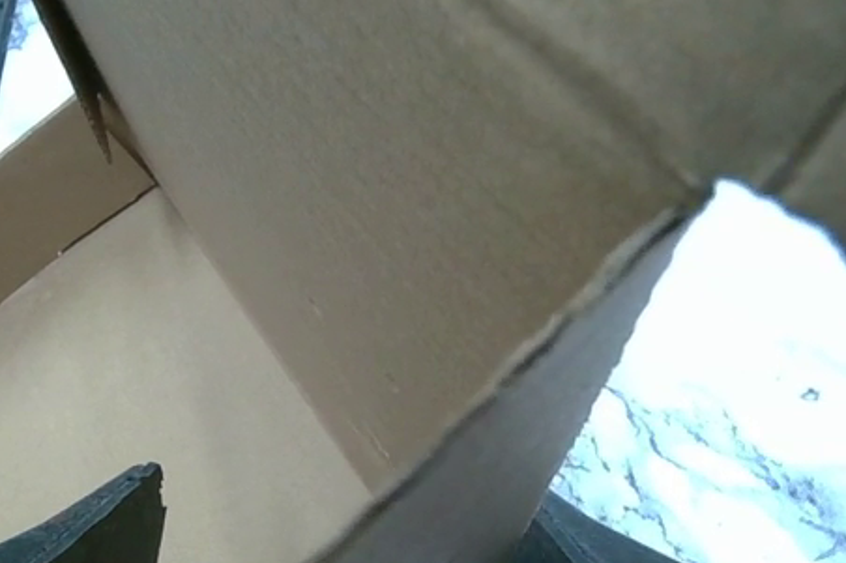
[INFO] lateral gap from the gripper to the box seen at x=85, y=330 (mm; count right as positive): -112
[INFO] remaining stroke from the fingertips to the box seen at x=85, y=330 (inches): 5.9
